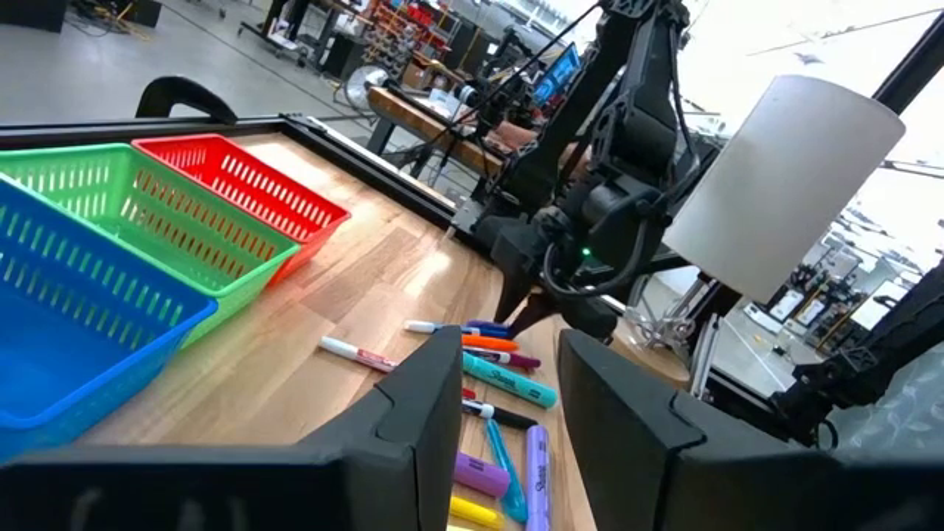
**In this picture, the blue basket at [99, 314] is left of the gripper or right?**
left

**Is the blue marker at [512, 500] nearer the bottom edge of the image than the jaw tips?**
Yes

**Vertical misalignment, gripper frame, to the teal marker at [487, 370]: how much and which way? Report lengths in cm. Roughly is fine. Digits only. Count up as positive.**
-19

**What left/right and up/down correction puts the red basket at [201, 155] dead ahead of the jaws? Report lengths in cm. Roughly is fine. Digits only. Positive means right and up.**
-27, 0

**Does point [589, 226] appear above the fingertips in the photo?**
Yes

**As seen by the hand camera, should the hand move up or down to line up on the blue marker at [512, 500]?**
down

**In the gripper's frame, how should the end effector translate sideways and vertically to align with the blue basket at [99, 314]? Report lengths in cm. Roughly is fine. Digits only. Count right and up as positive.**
-22, -6

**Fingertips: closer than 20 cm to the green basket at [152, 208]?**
No

